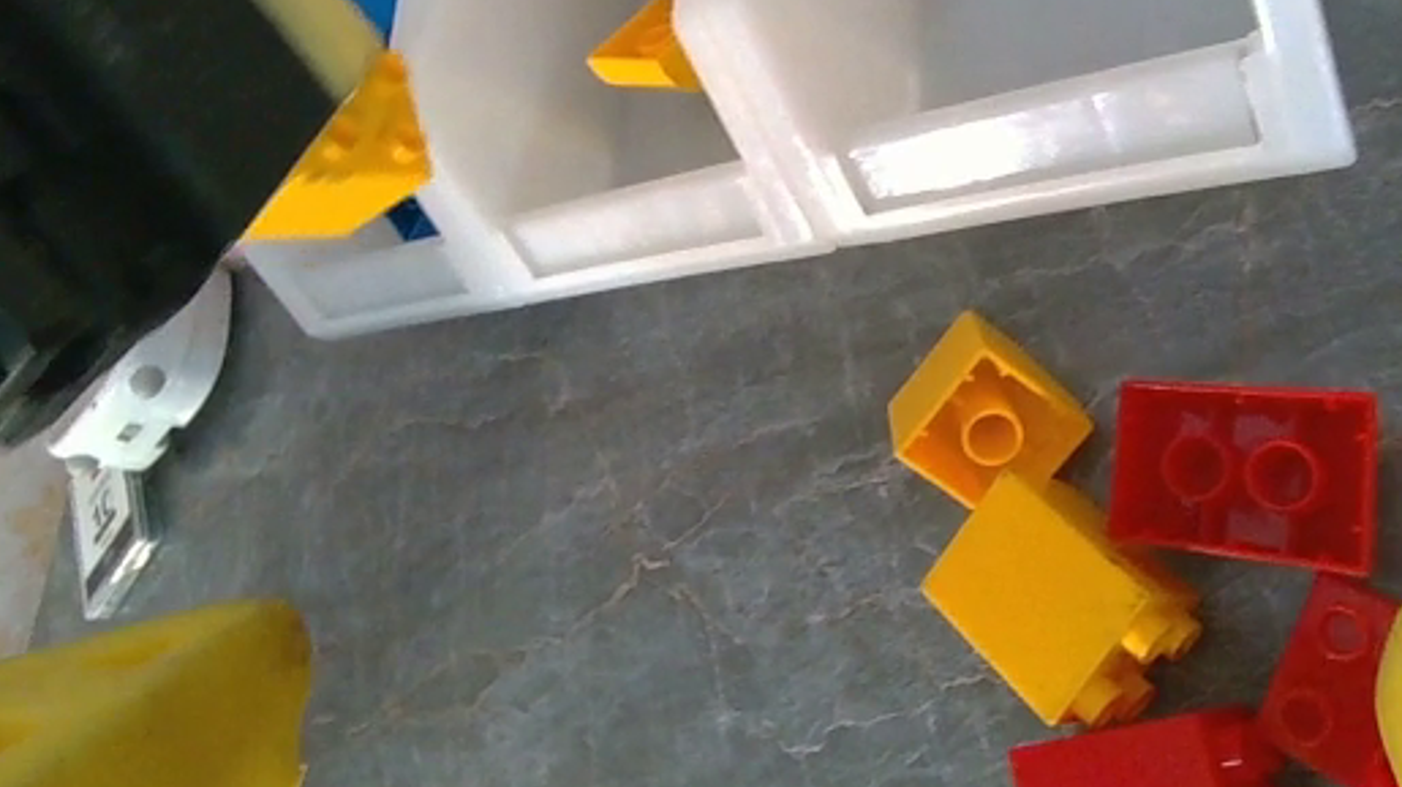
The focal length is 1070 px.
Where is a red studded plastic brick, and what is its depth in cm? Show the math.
Pixel: (1229, 472)
Edges: (1117, 467), (1375, 484)
Span in the image = sqrt((1375 - 1117)**2 + (484 - 467)**2) = 259 px
Actual span ~ 4.7 cm
Distance = focal length * actual span / span in the image = 1070 * 4.7 / 259 = 19.4 cm
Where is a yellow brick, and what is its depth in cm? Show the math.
Pixel: (1060, 608)
Edges: (968, 522), (1144, 680)
Span in the image = sqrt((1144 - 968)**2 + (680 - 522)**2) = 237 px
Actual span ~ 4.7 cm
Distance = focal length * actual span / span in the image = 1070 * 4.7 / 237 = 21.2 cm
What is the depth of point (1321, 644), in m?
0.182
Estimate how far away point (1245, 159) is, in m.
0.204
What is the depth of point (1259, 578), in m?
0.212
